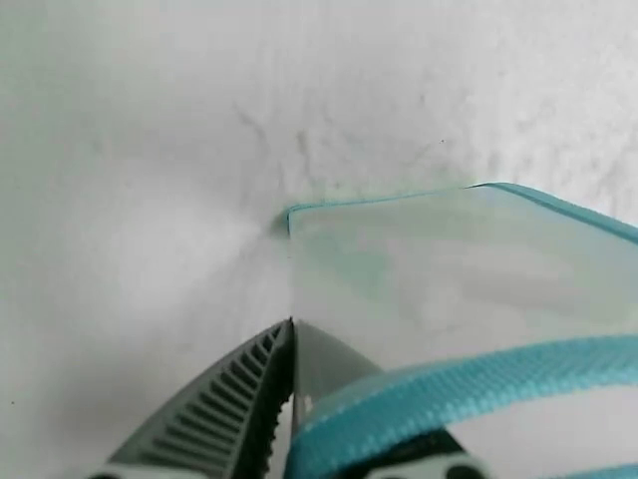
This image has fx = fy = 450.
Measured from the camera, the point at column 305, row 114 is 26.4 centimeters away.
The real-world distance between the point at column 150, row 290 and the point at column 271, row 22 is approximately 17.3 centimeters.
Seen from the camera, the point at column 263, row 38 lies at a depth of 26.2 centimeters.
